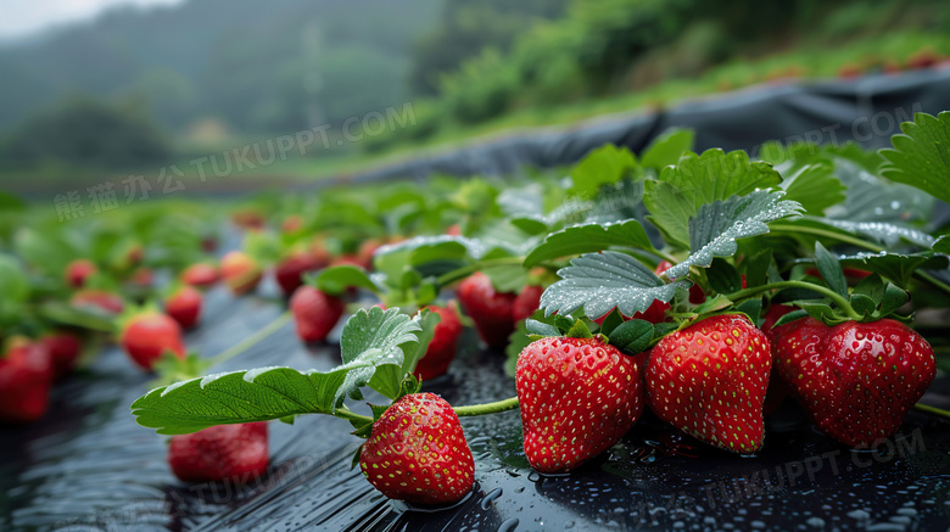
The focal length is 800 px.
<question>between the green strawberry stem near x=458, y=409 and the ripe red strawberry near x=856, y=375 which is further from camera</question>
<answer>Of the green strawberry stem near x=458, y=409 and the ripe red strawberry near x=856, y=375, the camera is farther from the green strawberry stem.</answer>
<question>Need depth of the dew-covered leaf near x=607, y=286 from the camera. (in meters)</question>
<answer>The depth of the dew-covered leaf near x=607, y=286 is 0.200 meters.</answer>
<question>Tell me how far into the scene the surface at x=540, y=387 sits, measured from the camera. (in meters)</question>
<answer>The distance between the lens and the surface at x=540, y=387 is 0.196 meters.</answer>
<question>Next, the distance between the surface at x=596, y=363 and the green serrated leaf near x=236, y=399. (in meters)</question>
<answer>From the surface at x=596, y=363 to the green serrated leaf near x=236, y=399 it is 0.087 meters.</answer>
